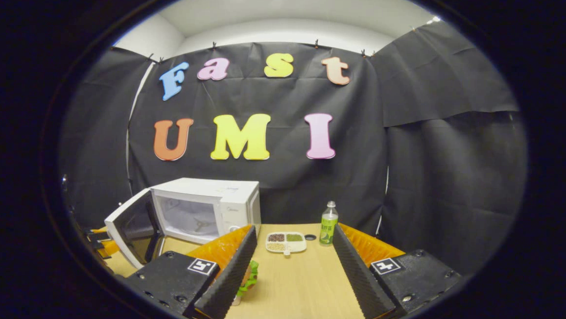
Is the divided dish @ x=285, y=241 less than 1 meter out from the lens?
Answer:
yep
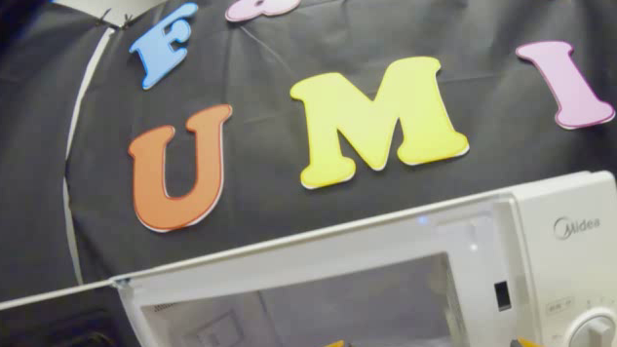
Is the spot at pixel x=573, y=187 less than 0.091 meters out from the lens?
Answer:
nope
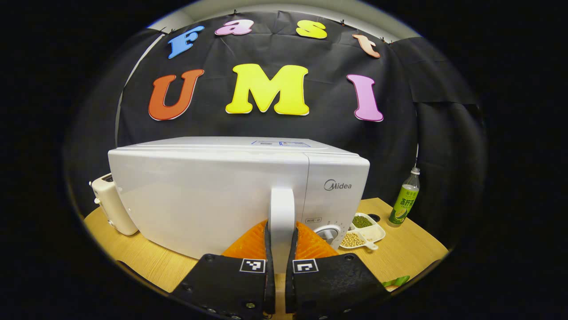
Is the white microwave oven @ x=213, y=195 less than 0.06 meters out from the lens?
Answer:
nope
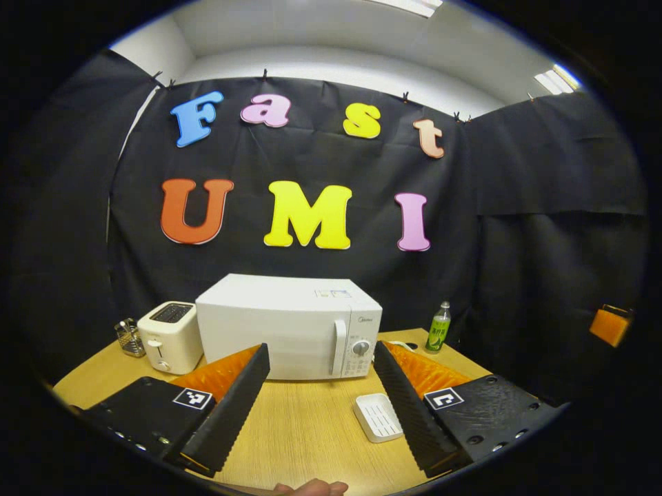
Is the white toaster @ x=169, y=336 less than 0.1 meters out from the lens?
Answer:
nope
